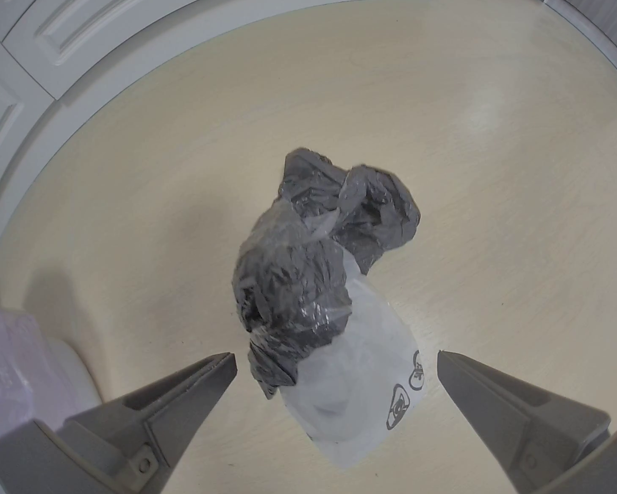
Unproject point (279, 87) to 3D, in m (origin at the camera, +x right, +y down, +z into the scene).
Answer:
(-0.038, -0.188, 0.225)

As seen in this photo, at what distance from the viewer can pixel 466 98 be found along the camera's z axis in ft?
0.649

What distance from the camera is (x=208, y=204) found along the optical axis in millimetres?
195

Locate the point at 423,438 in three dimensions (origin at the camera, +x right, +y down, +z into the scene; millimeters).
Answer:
(88, 154, 126)

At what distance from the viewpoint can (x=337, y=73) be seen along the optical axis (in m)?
0.223

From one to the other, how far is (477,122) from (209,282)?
325mm

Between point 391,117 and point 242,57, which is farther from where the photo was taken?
point 242,57

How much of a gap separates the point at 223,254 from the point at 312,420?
14.0cm

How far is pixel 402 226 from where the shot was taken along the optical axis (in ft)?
0.429

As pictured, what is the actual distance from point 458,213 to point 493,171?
0.243 ft

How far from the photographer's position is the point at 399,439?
12.8 centimetres

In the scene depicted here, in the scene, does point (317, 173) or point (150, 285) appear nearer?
point (317, 173)

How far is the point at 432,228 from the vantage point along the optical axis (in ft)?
0.542

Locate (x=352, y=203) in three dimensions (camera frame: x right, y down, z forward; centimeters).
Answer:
(2.6, -2.6, 12.7)

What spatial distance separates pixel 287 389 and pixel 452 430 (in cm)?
15.5

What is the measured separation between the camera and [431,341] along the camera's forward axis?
14.5 centimetres

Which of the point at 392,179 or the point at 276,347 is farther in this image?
the point at 392,179

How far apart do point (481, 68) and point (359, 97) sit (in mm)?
233

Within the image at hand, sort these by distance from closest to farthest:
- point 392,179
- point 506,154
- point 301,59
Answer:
point 392,179
point 506,154
point 301,59

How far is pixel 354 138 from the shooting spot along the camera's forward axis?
0.638 ft

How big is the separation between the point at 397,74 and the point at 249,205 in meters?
0.239

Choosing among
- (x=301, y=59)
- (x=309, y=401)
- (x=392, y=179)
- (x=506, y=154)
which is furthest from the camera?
(x=301, y=59)

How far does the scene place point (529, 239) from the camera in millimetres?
151
